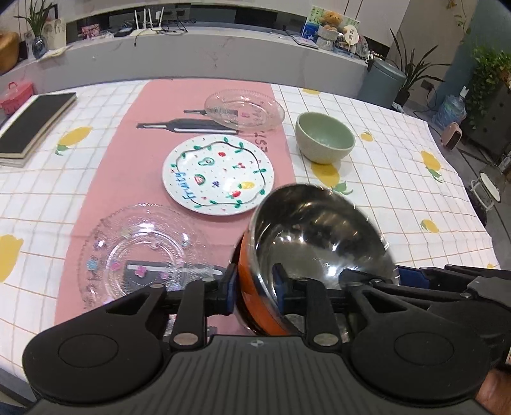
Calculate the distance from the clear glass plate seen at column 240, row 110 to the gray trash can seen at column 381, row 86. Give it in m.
1.349 m

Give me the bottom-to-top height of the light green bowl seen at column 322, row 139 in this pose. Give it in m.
0.054 m

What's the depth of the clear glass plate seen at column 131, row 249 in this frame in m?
0.237 m

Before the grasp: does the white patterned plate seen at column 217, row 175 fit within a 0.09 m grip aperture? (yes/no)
no

